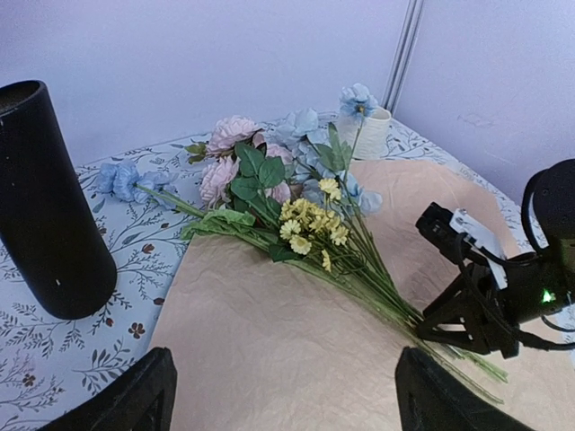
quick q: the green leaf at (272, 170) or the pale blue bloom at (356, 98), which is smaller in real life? The green leaf.
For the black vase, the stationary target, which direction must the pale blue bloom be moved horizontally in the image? Left.
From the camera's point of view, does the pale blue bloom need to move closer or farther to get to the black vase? Closer.
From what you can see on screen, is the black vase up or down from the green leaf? Down.
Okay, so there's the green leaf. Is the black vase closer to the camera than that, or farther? Closer.
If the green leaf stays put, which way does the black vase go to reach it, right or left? Right.
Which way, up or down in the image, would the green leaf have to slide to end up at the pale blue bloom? Up.
